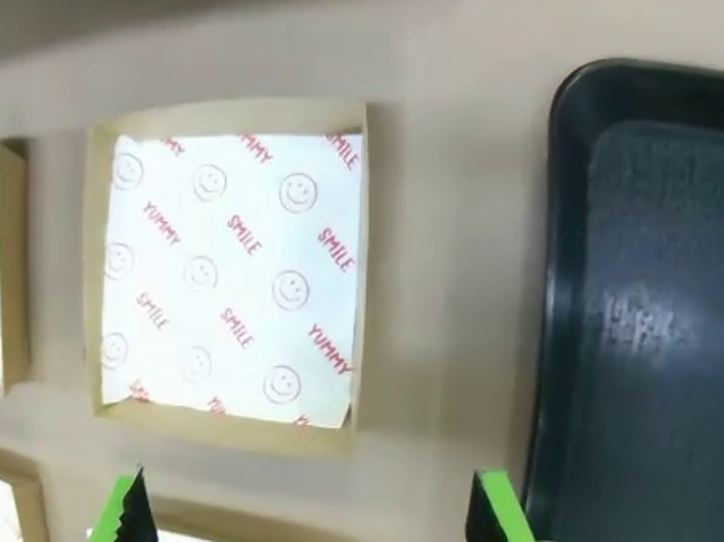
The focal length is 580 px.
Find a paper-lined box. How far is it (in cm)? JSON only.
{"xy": [230, 271], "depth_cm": 27.1}
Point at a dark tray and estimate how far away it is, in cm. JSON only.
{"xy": [683, 331], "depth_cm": 20.5}
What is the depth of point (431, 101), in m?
0.231
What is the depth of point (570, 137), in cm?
19.5
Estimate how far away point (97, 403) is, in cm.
28.3
